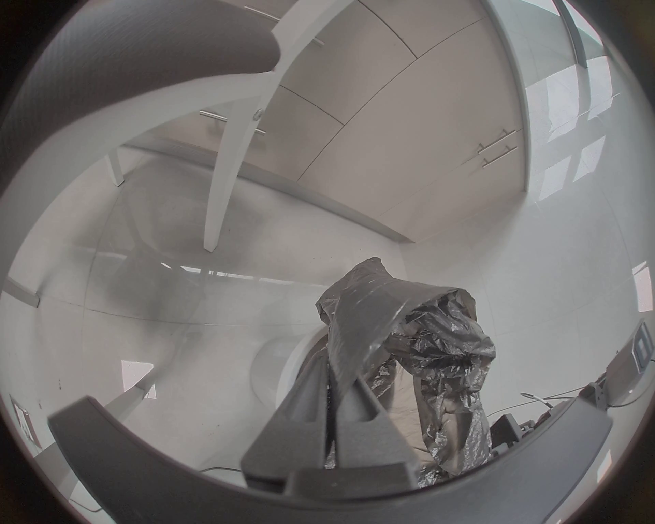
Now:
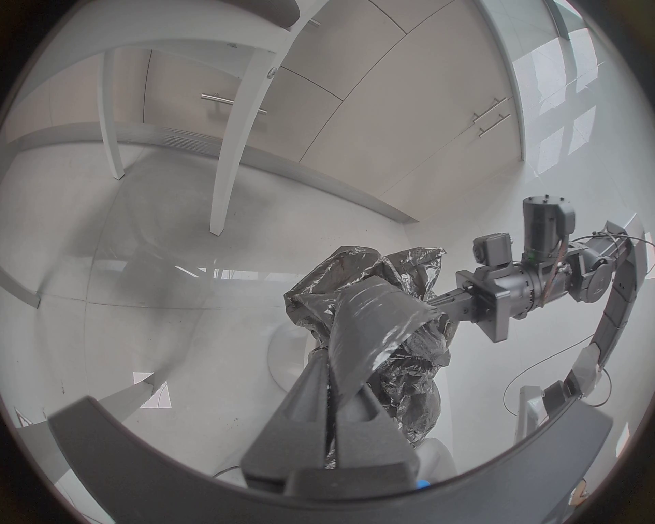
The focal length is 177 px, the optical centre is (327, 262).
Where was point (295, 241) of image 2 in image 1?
[287, 259]
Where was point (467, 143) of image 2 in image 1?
[469, 171]
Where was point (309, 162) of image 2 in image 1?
[308, 182]
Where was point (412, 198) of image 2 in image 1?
[409, 220]
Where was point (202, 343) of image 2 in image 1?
[190, 354]
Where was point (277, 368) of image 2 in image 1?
[259, 383]
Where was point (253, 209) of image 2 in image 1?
[249, 226]
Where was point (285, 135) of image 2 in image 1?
[284, 154]
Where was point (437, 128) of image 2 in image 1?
[440, 155]
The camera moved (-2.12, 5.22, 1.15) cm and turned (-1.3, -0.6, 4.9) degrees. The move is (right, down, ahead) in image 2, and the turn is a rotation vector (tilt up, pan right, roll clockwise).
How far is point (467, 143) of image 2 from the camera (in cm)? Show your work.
Match in image 1: (469, 171)
Lens distortion: too large to triangulate
Depth by eye ≈ 45.1 cm
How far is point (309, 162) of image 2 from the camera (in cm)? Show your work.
Match in image 1: (308, 182)
Lens distortion: too large to triangulate
Depth by eye ≈ 50.1 cm
